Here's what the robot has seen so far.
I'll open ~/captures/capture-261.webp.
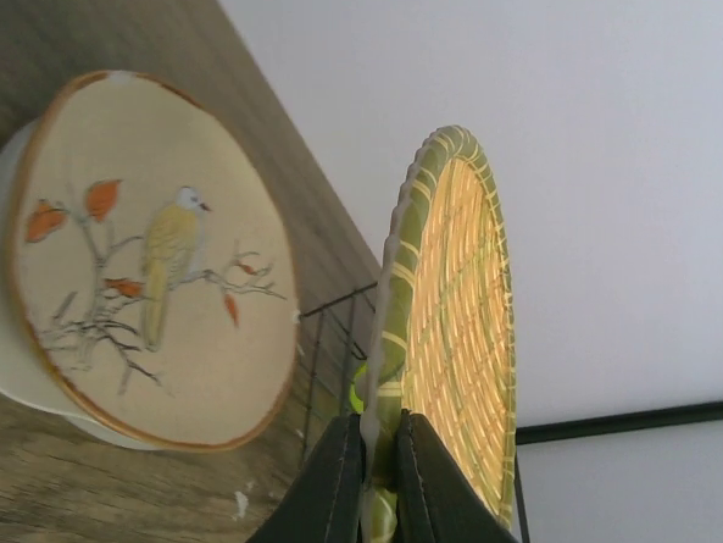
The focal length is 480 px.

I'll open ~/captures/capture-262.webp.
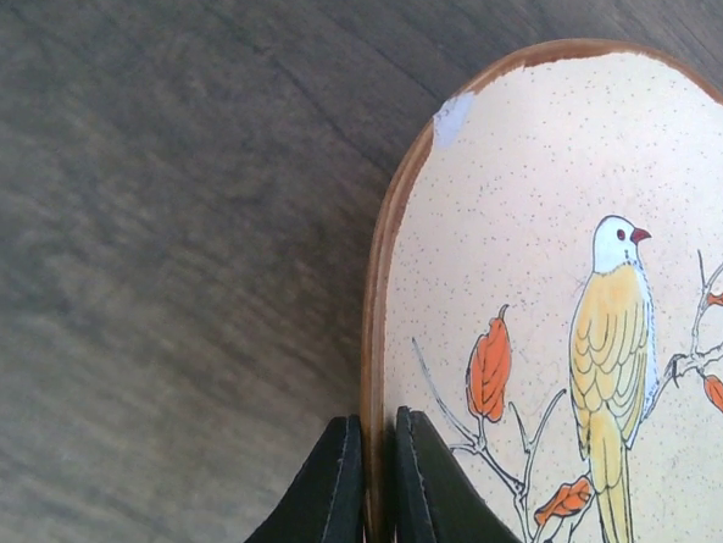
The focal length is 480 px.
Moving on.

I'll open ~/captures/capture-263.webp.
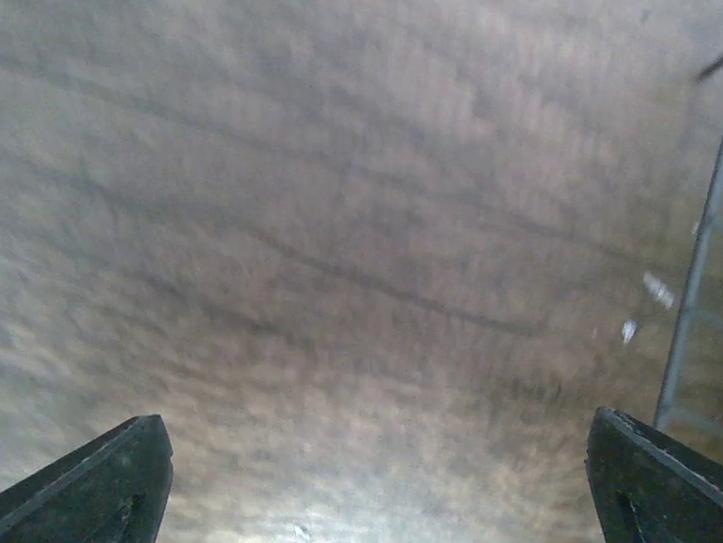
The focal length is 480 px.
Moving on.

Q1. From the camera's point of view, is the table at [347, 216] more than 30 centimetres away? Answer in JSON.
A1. {"result": false}

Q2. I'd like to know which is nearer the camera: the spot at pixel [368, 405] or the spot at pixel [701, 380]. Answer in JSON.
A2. {"result": "spot at pixel [368, 405]"}

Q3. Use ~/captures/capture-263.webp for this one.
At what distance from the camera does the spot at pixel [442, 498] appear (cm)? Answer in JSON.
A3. {"result_cm": 13.1}

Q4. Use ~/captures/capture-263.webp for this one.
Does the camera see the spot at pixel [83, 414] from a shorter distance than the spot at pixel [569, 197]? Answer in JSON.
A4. {"result": true}

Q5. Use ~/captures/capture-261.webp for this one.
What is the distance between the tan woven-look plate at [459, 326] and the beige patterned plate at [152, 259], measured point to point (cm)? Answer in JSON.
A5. {"result_cm": 16.3}

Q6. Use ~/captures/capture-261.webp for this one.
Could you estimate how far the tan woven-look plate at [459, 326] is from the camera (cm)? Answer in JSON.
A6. {"result_cm": 17.6}

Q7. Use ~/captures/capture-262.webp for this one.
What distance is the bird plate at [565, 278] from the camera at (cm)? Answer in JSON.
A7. {"result_cm": 14.0}

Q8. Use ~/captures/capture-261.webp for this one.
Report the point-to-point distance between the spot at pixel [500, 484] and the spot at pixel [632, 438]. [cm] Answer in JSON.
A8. {"result_cm": 93.0}

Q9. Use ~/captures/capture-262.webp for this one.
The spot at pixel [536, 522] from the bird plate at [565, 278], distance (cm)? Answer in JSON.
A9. {"result_cm": 6.9}

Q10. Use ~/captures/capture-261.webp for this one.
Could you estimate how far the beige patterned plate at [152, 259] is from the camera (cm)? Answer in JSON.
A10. {"result_cm": 24.8}

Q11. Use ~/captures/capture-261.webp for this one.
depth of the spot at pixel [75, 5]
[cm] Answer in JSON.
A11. {"result_cm": 27.6}

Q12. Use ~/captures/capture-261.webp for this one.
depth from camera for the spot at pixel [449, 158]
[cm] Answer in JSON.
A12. {"result_cm": 13.4}

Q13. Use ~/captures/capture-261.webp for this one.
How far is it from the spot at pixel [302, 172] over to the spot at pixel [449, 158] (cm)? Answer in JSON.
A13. {"result_cm": 39.8}

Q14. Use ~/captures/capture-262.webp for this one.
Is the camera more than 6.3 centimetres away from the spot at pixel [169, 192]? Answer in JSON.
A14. {"result": true}

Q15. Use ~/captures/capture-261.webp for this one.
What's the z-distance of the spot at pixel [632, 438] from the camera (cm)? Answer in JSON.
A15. {"result_cm": 95.9}

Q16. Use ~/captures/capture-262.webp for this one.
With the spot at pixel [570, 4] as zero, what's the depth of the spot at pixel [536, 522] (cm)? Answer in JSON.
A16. {"result_cm": -5.5}

